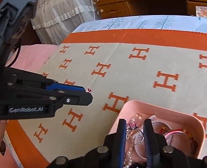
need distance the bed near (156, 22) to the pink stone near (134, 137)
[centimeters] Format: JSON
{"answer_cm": 38}

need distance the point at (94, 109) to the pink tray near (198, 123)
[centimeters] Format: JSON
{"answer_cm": 21}

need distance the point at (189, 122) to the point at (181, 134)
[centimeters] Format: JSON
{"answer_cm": 2}

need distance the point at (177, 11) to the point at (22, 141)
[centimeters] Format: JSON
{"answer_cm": 115}

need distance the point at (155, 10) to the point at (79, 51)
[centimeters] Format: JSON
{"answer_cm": 82}

